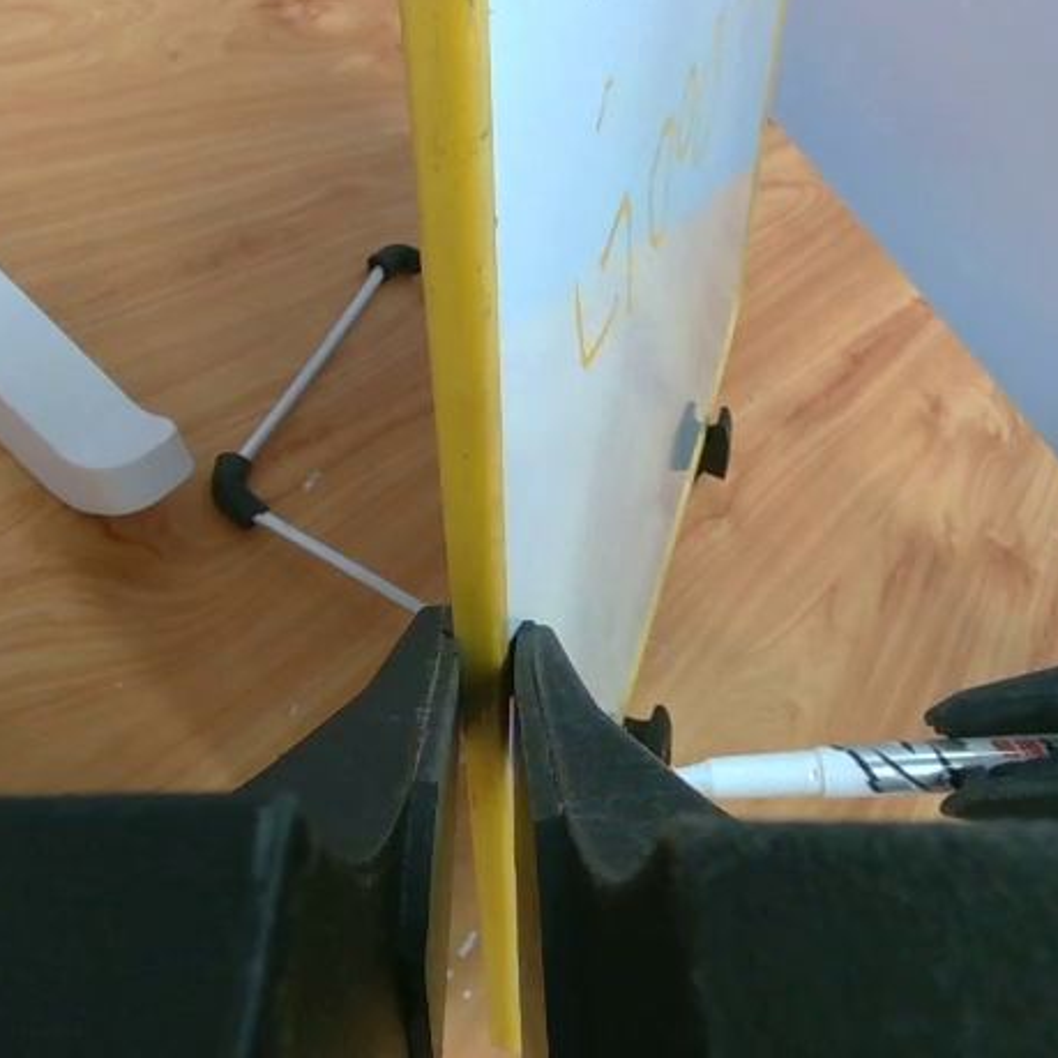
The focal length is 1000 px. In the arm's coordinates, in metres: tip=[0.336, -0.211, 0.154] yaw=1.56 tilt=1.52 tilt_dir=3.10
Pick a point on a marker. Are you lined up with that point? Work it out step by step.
Marker: pixel (909, 768)
Going straight down, the gripper lands at: (485, 638)
Offset right in the image ≈ 0.087 m
Offset up in the image ≈ -0.002 m
Image right, in the arm's axes = (cos(yaw), sin(yaw)) = (cos(1.56), sin(1.56)) = (0.011, 1.000)
Image up, in the arm's axes = (-sin(yaw), cos(yaw)) = (-1.000, 0.011)
Move = offset right · image right + offset up · image up = 0.087 · (0.011, 1.000) + (-0.002) · (-1.000, 0.011) = (0.003, 0.087) m
New position = tip + move = (0.336, -0.211) + (0.003, 0.087) = (0.339, -0.124) m
Length of the move = √(0.003² + 0.087²) = 0.087 m
Lined up (within 0.02 m)? 0.087 ≥ 0.02, so no
